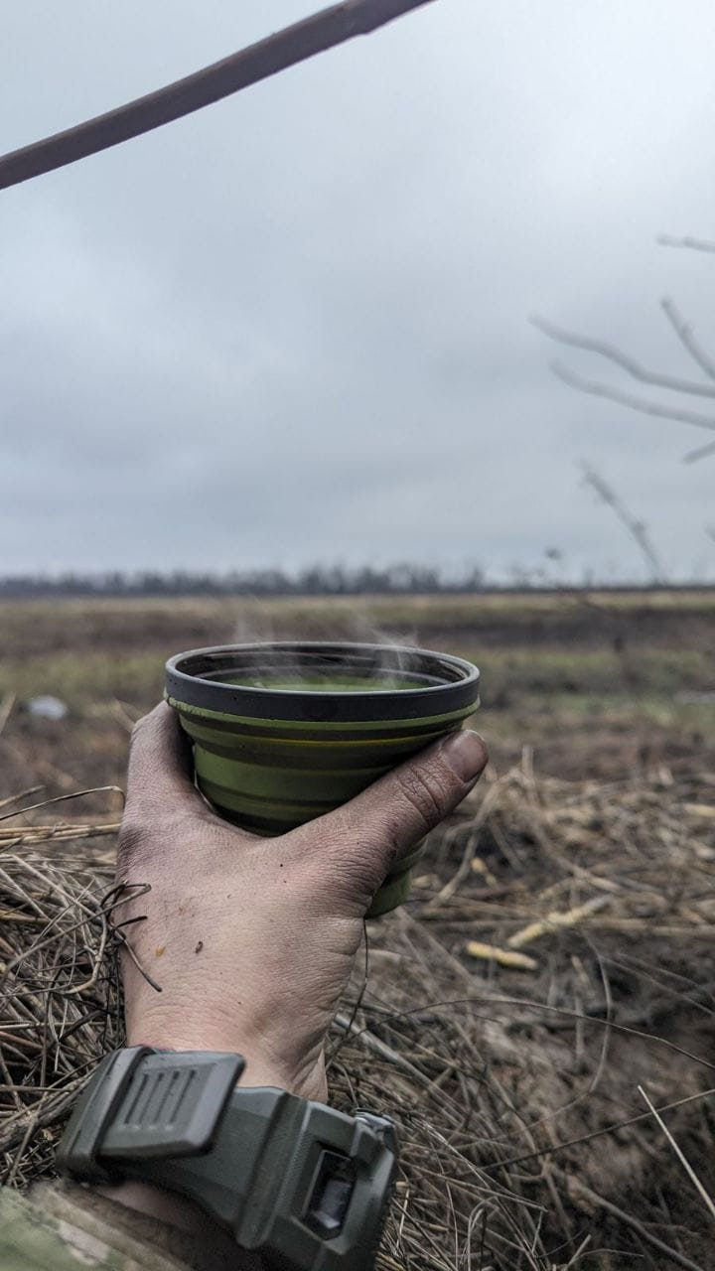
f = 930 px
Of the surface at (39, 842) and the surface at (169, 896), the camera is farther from the surface at (39, 842).
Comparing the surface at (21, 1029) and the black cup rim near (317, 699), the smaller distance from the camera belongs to the black cup rim near (317, 699).
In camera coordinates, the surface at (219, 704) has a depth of 314 millimeters.
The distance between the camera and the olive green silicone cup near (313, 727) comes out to 303 millimeters.
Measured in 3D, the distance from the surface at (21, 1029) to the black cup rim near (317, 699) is 179 millimeters.
